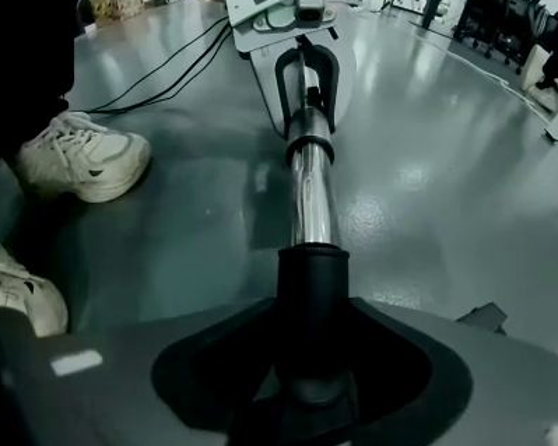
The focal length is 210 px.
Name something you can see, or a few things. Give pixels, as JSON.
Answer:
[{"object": "wand", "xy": [309, 192]}, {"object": "nozzle", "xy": [312, 297]}]

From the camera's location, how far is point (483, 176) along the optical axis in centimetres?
25.6

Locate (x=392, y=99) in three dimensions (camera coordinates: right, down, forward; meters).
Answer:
(0.240, -0.265, 0.368)

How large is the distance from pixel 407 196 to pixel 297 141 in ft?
0.565

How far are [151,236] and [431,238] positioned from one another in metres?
0.319

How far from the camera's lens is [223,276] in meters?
0.203

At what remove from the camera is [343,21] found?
2.614 ft

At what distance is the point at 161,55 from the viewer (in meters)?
0.544

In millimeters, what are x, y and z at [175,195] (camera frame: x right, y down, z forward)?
(-128, -32, 254)

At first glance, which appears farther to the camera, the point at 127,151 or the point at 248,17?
the point at 127,151

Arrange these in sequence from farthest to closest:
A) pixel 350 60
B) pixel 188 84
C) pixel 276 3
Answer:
pixel 188 84, pixel 350 60, pixel 276 3

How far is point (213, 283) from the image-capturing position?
0.200m

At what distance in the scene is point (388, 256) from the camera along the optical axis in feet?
0.671

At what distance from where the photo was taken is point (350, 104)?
35.2 cm

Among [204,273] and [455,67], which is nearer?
[204,273]

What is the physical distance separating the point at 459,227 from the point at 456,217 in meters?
0.016

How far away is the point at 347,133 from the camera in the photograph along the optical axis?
0.306 m

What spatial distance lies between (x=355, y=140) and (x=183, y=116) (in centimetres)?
29.8
